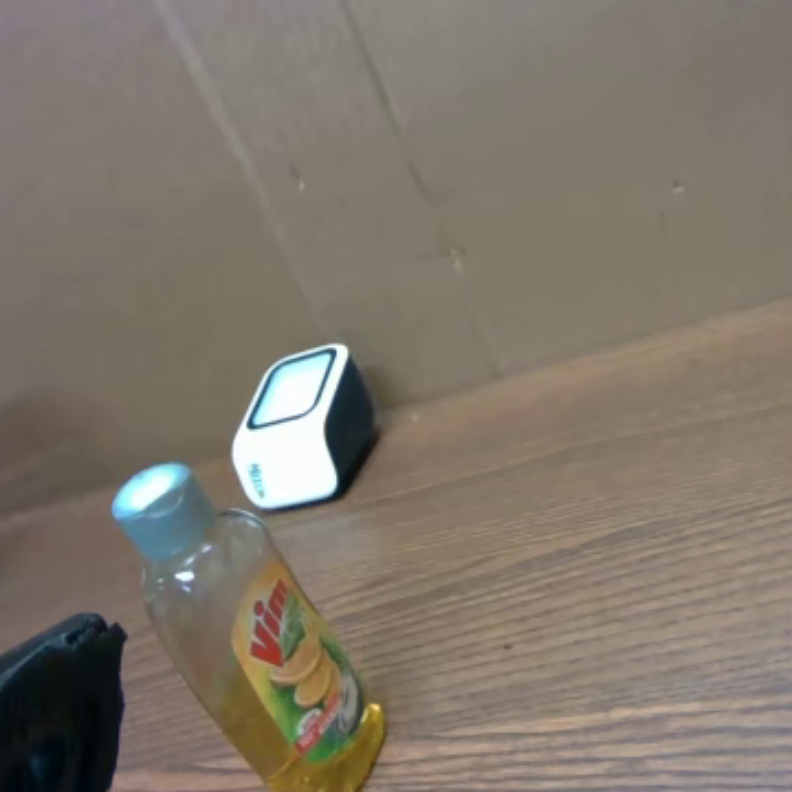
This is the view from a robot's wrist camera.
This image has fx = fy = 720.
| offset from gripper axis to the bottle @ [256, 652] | left: 0.096 meters and down: 0.139 meters |
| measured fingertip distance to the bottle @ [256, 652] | 0.220 meters |
